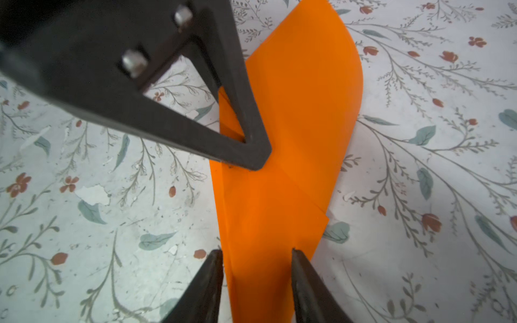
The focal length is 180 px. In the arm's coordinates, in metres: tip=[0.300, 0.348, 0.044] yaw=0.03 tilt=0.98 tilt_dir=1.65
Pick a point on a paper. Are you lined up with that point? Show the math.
Paper: pixel (296, 112)
Spot straight below the gripper: (255, 260)
Offset right in the image ≈ 0.029 m
Offset up in the image ≈ 0.080 m
Image right, in the arm's axes = (cos(yaw), sin(yaw)) = (cos(0.03), sin(0.03)) = (1.000, 0.030)
Image up, in the arm's axes = (-sin(yaw), cos(yaw)) = (-0.030, 1.000)
Move = offset right · image right + offset up · image up = 0.029 · (1.000, 0.030) + 0.080 · (-0.030, 1.000) = (0.027, 0.081) m
Target = tip + move = (0.300, 0.348) + (0.027, 0.081) = (0.327, 0.429) m
Distance to move = √(0.027² + 0.081²) = 0.085 m
Lined up (within 0.02 m)? 0.085 ≥ 0.02, so no
